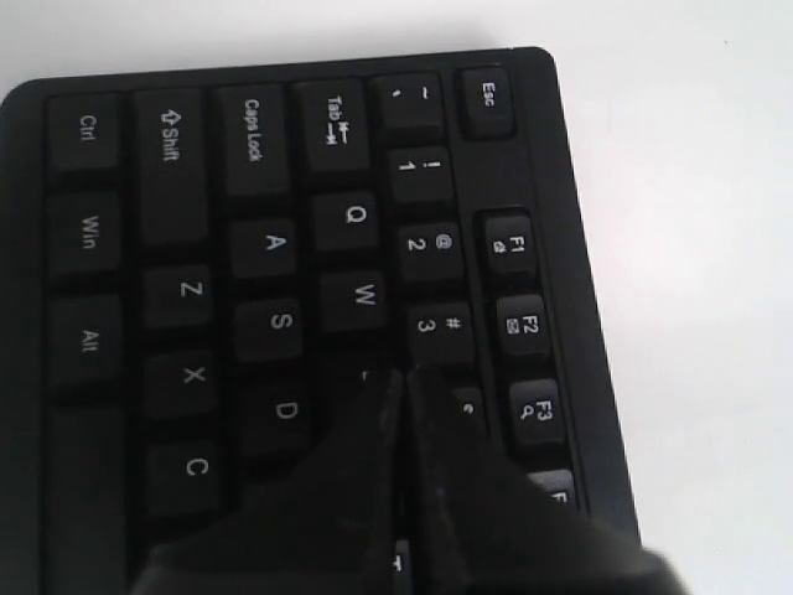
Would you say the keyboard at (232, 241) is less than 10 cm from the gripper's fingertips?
yes
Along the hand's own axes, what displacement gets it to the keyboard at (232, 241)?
3.8 cm to the left, 3.2 cm up, 3.0 cm forward
